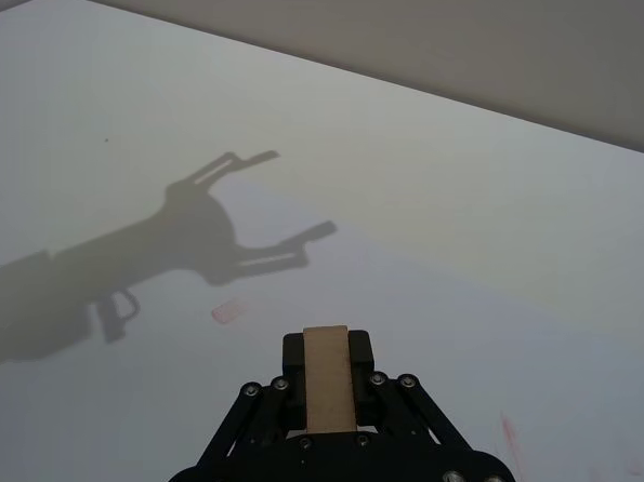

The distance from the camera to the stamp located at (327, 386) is 14.6 centimeters.
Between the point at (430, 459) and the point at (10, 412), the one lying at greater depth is the point at (10, 412).
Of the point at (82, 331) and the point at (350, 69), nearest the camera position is the point at (82, 331).
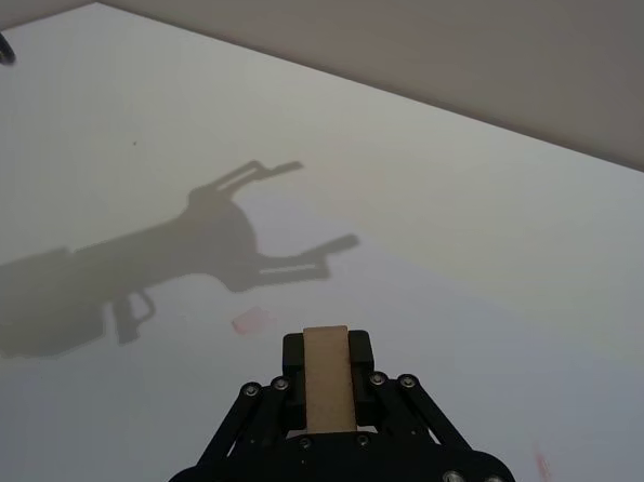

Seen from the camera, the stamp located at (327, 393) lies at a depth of 14.5 centimeters.
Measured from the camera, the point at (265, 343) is 21.6 centimeters away.
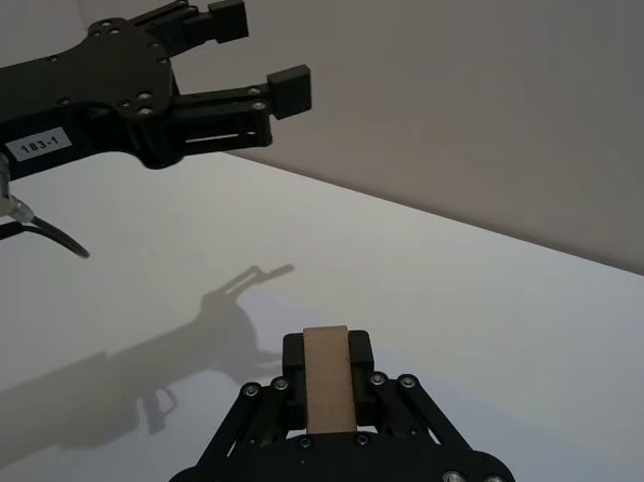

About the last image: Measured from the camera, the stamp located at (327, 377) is 14.8 centimeters away.
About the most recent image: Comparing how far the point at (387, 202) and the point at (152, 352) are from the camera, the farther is the point at (387, 202).
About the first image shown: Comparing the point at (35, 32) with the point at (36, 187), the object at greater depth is the point at (35, 32).
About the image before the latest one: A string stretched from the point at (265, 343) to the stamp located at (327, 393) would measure 7.7 centimeters.
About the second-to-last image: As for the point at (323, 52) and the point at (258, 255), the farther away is the point at (323, 52).
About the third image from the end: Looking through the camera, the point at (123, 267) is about 25.2 centimeters away.
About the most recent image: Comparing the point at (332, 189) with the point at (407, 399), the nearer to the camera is the point at (407, 399).
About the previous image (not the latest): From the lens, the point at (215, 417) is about 19.0 centimeters away.
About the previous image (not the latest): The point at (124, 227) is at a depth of 27.2 centimeters.
